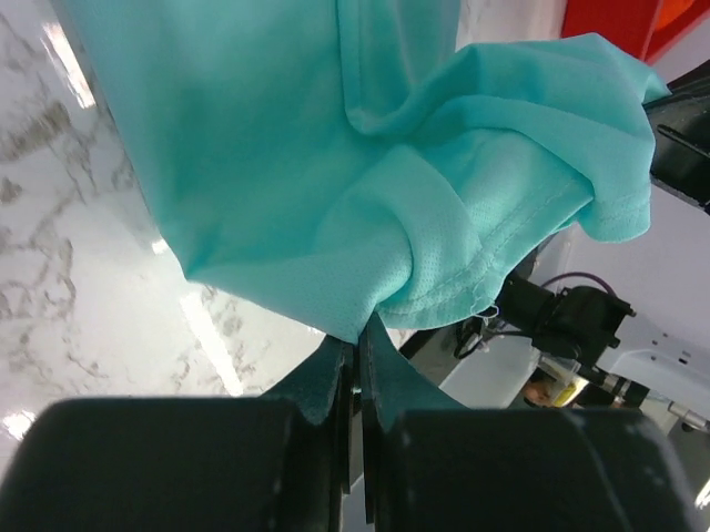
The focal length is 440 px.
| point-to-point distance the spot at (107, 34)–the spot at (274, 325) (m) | 0.178 |
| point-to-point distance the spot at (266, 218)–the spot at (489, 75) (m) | 0.120 |
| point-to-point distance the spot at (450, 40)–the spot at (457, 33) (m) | 0.013 |
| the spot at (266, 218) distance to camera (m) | 0.214 |
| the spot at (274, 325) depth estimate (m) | 0.275 |
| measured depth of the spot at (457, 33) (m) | 0.291 |
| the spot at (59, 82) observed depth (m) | 0.141 |
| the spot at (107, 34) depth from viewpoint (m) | 0.141 |
